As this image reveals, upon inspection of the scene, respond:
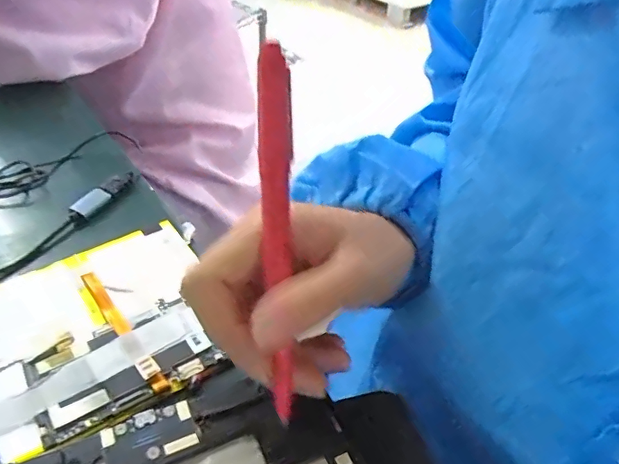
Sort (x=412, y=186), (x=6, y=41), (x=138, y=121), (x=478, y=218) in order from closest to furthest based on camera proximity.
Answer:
(x=478, y=218), (x=412, y=186), (x=6, y=41), (x=138, y=121)

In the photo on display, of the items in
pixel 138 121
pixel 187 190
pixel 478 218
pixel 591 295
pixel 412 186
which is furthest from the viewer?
pixel 187 190

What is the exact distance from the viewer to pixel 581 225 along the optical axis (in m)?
0.164

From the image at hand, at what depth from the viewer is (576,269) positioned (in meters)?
0.167

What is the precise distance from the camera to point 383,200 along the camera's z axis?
0.221m

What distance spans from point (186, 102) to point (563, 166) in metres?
0.610

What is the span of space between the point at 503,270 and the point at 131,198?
26.4 cm

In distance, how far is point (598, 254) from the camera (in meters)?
0.159

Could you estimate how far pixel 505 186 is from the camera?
18.9 cm

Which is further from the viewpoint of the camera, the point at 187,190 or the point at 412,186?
the point at 187,190

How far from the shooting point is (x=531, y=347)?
7.17 inches

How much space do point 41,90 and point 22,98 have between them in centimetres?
2.2

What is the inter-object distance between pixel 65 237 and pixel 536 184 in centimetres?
28.6

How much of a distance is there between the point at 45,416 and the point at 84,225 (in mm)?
147

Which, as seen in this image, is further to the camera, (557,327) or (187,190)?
(187,190)

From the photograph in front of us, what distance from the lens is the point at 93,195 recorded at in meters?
0.342

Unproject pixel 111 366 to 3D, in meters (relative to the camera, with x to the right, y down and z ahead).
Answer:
(-0.100, 0.068, 0.238)

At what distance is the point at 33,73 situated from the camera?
491mm

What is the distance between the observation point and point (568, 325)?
0.171m

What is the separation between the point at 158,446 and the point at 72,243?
184mm

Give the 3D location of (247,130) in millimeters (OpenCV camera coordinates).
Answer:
(-101, -163, 774)

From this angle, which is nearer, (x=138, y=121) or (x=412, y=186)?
(x=412, y=186)

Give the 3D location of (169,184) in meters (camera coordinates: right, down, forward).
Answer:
(-0.209, -0.071, 0.706)
